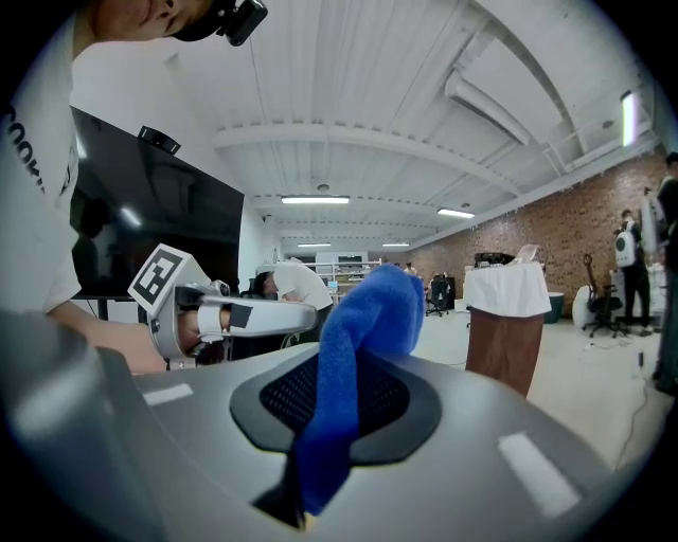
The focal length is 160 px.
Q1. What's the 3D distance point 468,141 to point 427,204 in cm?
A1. 215 cm.

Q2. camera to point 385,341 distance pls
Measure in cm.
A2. 9 cm.

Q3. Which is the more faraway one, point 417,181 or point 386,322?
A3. Point 417,181.

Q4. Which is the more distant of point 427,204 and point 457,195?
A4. Point 427,204.

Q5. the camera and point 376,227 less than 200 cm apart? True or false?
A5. False.

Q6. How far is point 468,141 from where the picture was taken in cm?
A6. 159 cm.

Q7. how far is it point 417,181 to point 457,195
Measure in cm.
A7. 127 cm.

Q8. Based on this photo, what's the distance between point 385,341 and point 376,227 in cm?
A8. 500 cm.

